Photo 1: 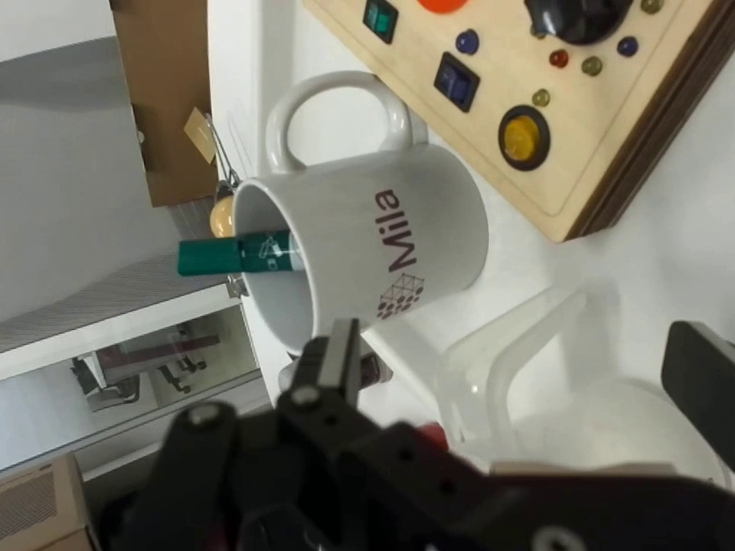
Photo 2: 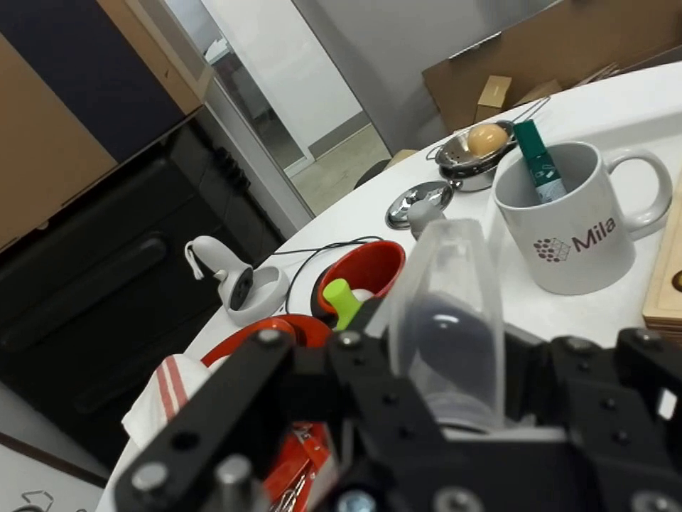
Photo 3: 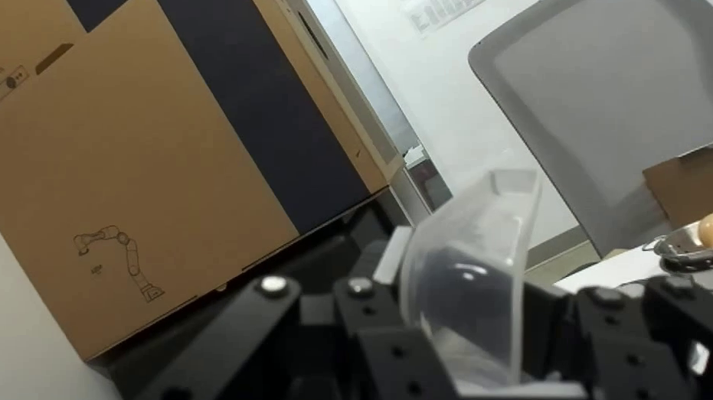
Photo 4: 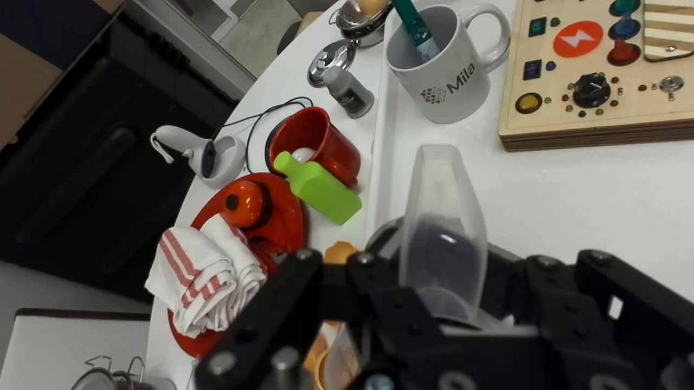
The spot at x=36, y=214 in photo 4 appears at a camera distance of ninety-five centimetres.
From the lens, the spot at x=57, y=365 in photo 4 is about seventy-seven centimetres away.
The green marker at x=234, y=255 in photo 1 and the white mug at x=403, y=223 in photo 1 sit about nine centimetres from each other.
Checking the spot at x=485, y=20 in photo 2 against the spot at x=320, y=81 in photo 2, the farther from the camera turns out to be the spot at x=320, y=81 in photo 2.
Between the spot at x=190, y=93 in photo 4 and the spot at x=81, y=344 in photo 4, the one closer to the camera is the spot at x=81, y=344 in photo 4.
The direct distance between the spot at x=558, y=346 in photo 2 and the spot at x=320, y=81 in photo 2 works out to three hundred fifty-three centimetres.
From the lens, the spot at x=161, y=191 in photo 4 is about one hundred six centimetres away.
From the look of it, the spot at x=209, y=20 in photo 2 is three hundred twenty-nine centimetres from the camera.
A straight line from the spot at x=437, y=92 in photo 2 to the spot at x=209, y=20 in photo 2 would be two hundred sixty-six centimetres long.
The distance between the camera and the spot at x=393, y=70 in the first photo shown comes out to twenty-six centimetres.
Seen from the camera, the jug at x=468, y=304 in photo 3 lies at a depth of fifteen centimetres.
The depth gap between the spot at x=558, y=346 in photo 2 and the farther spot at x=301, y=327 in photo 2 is forty-nine centimetres.
